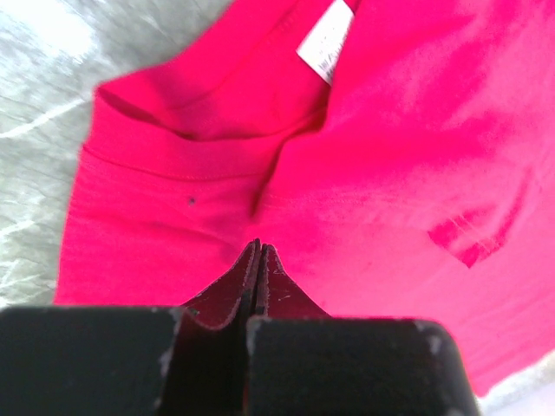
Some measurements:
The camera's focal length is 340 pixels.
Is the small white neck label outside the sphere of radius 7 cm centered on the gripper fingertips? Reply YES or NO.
YES

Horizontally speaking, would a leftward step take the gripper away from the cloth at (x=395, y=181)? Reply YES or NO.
YES

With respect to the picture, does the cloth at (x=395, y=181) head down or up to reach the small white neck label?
up

